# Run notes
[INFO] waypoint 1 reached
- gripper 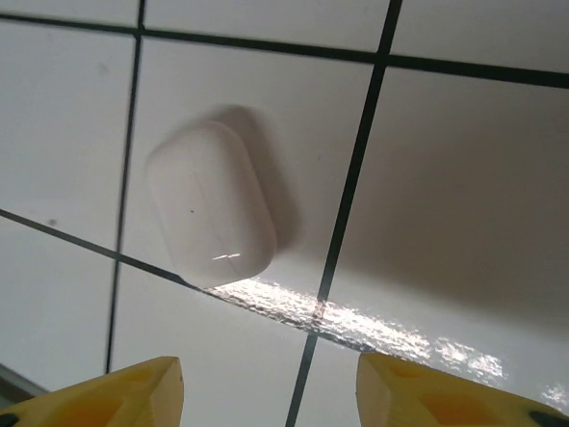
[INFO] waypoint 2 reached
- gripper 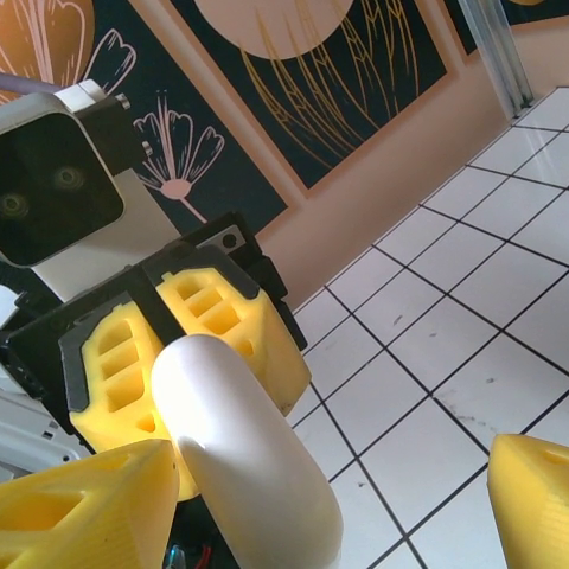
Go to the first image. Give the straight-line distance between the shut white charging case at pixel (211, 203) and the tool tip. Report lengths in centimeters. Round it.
I'd put it at 7 centimetres.
